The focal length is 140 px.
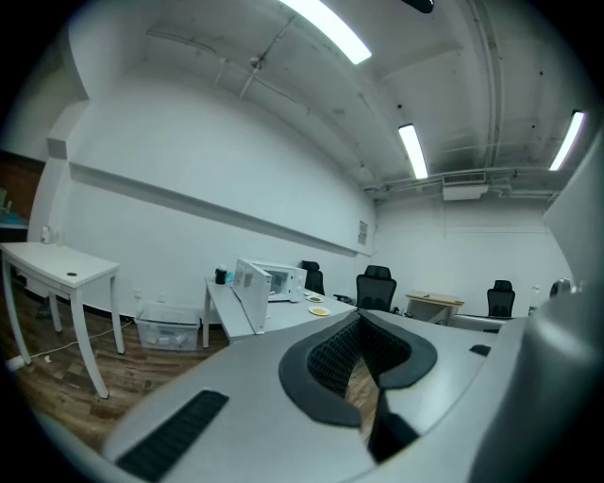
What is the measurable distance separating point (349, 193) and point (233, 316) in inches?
126.86

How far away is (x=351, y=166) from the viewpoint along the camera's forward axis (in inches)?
112.73

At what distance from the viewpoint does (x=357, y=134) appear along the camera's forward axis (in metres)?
2.191

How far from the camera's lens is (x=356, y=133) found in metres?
2.177

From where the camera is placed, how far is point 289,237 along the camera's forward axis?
7.391 feet

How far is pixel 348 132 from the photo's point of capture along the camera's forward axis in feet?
7.196

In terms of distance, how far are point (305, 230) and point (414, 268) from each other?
299.5cm

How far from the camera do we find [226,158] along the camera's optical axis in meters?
1.460

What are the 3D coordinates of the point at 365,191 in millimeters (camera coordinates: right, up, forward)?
(1640, 1303, 3639)

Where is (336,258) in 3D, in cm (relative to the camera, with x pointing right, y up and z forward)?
(67.3, -43.1, 307.3)

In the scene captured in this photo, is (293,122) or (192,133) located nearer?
(192,133)

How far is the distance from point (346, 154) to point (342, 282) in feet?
9.252

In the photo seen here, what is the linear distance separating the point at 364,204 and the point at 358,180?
0.676 metres

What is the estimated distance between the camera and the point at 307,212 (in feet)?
7.582

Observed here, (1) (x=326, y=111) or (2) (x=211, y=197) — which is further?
(1) (x=326, y=111)

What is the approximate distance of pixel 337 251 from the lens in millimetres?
3084

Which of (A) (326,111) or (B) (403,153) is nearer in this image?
(A) (326,111)

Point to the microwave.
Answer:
[274, 280]
